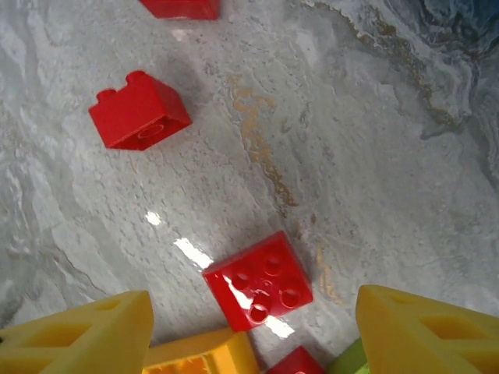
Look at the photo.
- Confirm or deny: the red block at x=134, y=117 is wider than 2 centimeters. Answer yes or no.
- Yes.
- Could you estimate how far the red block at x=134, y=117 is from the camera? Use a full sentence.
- In camera coordinates, the red block at x=134, y=117 has a depth of 12.6 centimeters.
